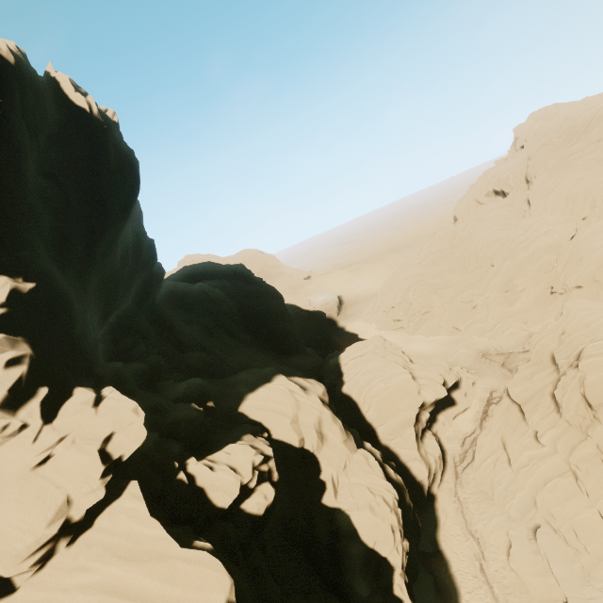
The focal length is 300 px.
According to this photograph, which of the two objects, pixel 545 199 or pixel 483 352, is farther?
pixel 545 199

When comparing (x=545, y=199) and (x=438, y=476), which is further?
(x=545, y=199)

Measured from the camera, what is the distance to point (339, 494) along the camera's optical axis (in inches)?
761

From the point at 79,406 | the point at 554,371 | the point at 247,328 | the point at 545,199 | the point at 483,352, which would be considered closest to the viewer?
the point at 79,406

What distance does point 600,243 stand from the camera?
39.2m

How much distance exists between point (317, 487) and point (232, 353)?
14229 mm

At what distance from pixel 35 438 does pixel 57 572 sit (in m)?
4.51

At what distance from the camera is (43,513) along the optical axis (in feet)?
32.9

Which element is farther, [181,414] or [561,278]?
[561,278]

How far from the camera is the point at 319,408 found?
22.6 m

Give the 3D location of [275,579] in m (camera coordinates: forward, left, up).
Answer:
(12.65, 1.09, -11.68)

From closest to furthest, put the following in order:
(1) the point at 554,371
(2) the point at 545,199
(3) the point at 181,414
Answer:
(3) the point at 181,414 → (1) the point at 554,371 → (2) the point at 545,199

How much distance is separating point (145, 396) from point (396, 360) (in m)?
24.6

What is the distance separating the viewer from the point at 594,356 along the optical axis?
20.9m

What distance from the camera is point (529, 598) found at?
1997 cm

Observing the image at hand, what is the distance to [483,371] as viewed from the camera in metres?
40.1

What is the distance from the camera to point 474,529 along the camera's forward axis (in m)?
25.2

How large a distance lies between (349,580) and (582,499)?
16.7 metres

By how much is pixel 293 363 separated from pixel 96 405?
25.6 meters

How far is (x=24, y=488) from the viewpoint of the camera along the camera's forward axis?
10336 millimetres

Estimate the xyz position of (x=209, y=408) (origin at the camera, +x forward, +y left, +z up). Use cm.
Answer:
(1838, 560, -652)

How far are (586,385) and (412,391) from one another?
1204cm

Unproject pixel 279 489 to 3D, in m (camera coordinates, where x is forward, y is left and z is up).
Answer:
(17.73, 1.30, -11.06)
